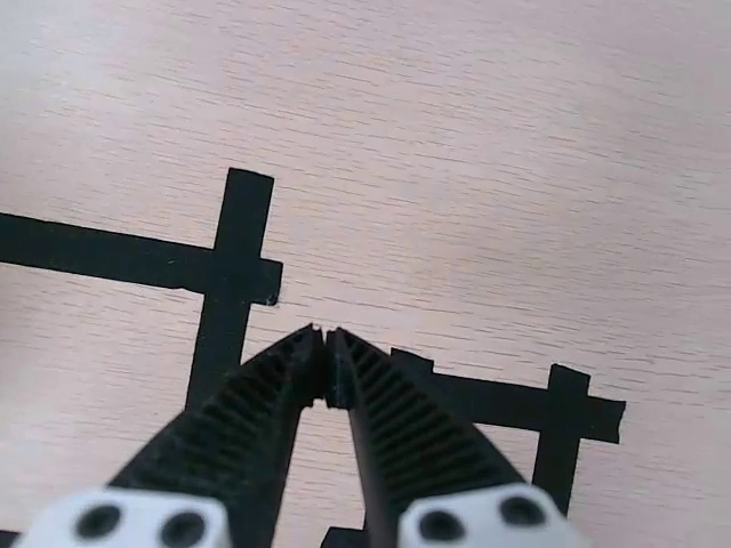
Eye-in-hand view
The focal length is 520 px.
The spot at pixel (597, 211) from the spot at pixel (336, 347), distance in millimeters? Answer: Around 156 mm.
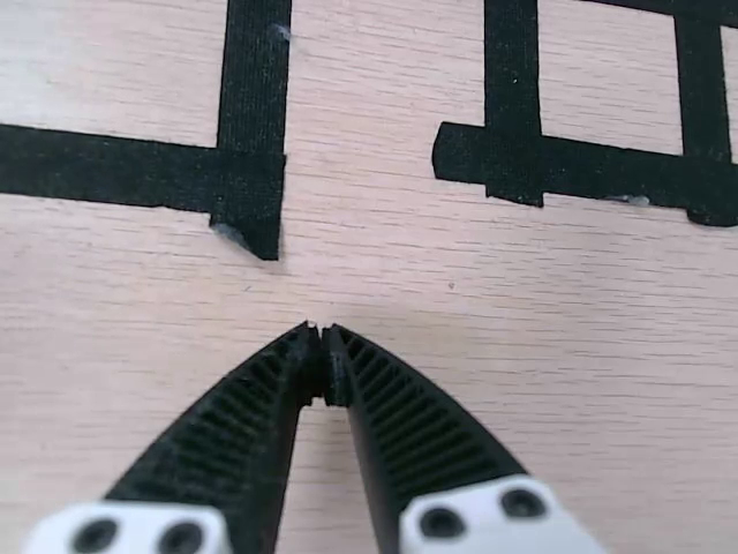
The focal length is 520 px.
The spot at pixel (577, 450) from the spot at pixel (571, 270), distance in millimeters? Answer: Around 52 mm.
